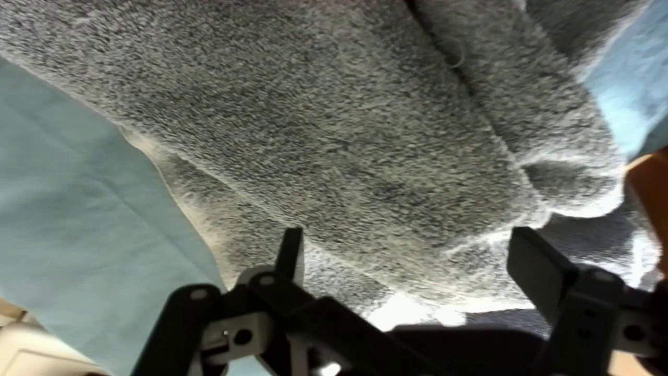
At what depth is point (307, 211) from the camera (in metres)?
0.235

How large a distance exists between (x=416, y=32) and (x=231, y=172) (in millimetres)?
127

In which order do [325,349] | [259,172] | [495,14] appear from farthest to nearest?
[259,172]
[495,14]
[325,349]

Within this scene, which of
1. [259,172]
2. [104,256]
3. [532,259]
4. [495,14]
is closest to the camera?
[532,259]

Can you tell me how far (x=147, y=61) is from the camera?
0.192 metres

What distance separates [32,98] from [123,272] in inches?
5.17

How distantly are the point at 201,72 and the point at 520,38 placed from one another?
160 millimetres

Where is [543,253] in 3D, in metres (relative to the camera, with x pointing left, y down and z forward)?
(-0.072, 0.022, 0.134)

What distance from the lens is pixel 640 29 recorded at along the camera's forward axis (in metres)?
0.248

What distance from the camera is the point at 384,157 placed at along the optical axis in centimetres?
22.4

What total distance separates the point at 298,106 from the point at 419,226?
0.335ft

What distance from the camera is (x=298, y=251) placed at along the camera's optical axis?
0.444 ft

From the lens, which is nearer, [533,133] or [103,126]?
[533,133]

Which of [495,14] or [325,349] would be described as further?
[495,14]

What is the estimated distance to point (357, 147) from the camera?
0.733ft

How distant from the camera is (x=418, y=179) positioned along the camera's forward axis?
22.6 centimetres

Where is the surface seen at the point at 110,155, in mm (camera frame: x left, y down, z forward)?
(147, -23, 249)

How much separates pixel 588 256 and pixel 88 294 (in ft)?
1.276

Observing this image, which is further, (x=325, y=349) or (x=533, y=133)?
(x=533, y=133)

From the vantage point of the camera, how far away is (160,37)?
0.186m

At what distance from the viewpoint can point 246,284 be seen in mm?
114

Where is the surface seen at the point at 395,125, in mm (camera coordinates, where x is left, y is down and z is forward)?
(-33, -36, 213)

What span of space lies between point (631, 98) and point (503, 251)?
0.501ft
